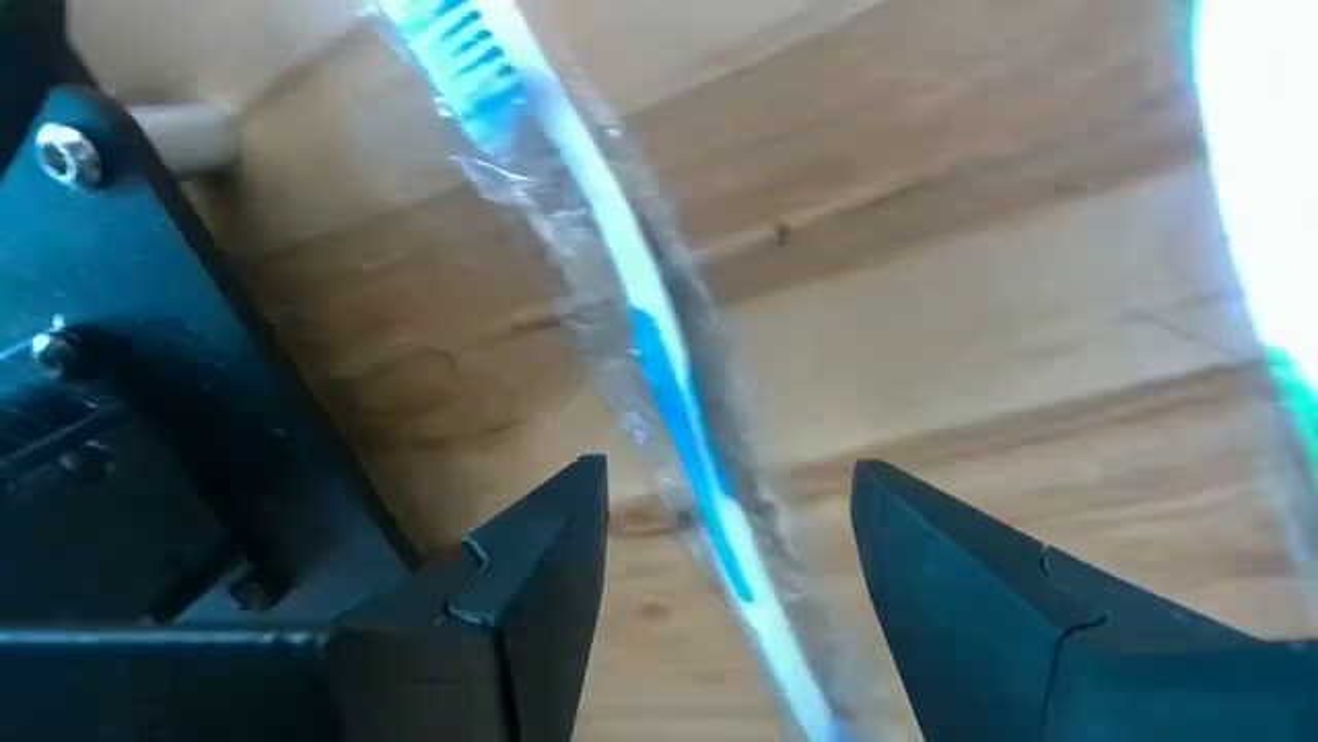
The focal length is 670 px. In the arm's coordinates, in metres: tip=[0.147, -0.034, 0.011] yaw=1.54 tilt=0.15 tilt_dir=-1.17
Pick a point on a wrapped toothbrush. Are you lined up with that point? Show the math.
Wrapped toothbrush: pixel (660, 392)
Spot straight below the gripper: (730, 445)
Offset right in the image: about -0.013 m
Offset up in the image: about 0.011 m
Image right, in the arm's axes = (cos(yaw), sin(yaw)) = (cos(1.54), sin(1.54)) = (0.031, 1.000)
Image up, in the arm's axes = (-sin(yaw), cos(yaw)) = (-1.000, 0.031)
Move = offset right * image right + offset up * image up = -0.013 * (0.031, 1.000) + 0.011 * (-1.000, 0.031) = (-0.011, -0.013) m
Goal = tip + move = (0.147, -0.034) + (-0.011, -0.013) = (0.136, -0.047) m
Distance to move = sqrt((-0.011)^2 + (-0.013)^2) = 0.017 m
Lined up (within 0.02 m)? 0.017 < 0.02, so yes
